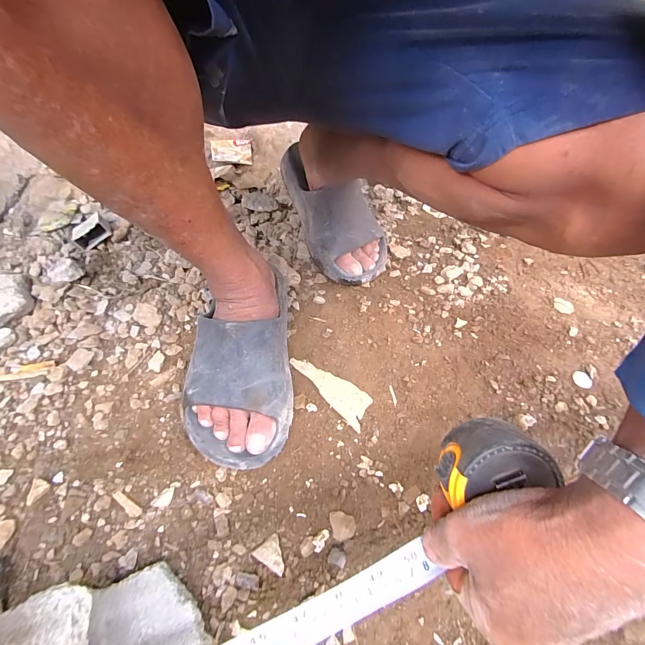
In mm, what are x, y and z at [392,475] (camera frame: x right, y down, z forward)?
(73, 158, 357)

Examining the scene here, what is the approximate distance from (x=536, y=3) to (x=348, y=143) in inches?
9.02

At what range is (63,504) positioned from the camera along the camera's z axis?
1.142 ft

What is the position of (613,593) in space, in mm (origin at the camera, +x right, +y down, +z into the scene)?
(114, 106, 132)

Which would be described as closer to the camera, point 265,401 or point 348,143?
point 265,401

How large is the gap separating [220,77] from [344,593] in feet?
1.181

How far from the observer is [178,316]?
1.572 feet

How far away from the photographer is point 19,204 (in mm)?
626

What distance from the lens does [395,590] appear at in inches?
8.63

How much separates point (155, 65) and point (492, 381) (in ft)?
1.419

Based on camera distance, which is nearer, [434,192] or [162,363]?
[434,192]

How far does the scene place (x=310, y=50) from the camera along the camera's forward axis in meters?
0.305

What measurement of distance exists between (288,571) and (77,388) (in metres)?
0.315

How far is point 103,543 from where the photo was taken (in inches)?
12.82

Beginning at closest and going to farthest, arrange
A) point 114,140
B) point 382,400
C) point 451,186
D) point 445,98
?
1. point 114,140
2. point 445,98
3. point 451,186
4. point 382,400

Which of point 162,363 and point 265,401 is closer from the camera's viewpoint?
point 265,401

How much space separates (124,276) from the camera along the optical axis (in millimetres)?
537

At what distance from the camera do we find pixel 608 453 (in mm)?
147

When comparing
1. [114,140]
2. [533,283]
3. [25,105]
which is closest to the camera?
[25,105]

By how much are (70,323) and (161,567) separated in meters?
0.339

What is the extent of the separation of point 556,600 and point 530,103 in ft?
0.845

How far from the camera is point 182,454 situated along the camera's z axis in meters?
0.372

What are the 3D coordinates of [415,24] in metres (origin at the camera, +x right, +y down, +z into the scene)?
(0.068, -0.217, 0.247)
